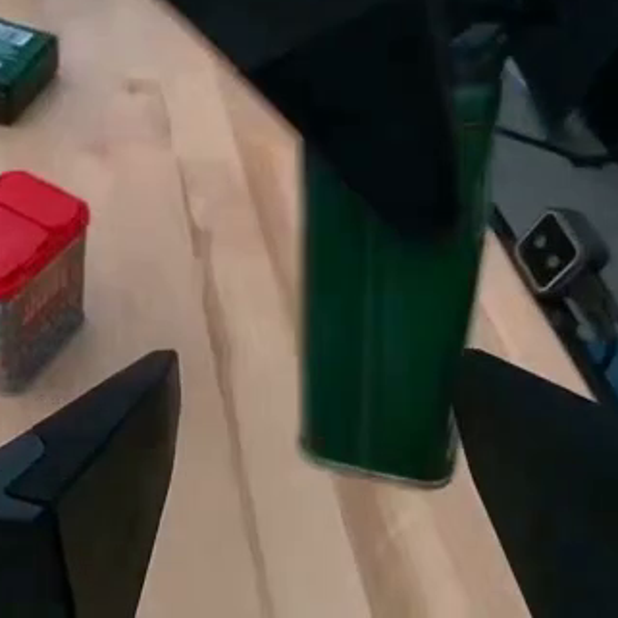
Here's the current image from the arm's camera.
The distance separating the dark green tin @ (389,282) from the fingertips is 0.023 meters.
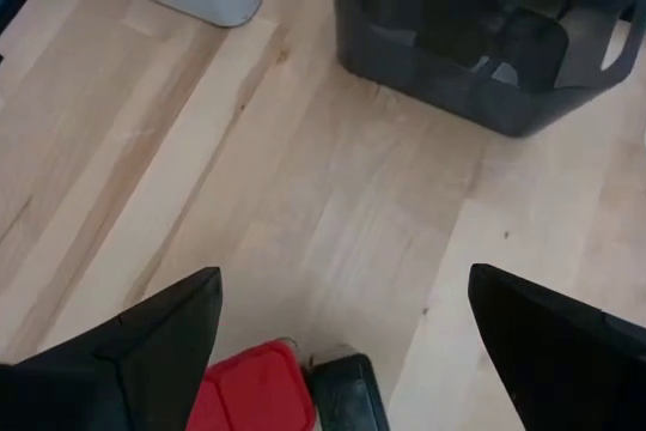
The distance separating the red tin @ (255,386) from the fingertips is 0.105 meters.
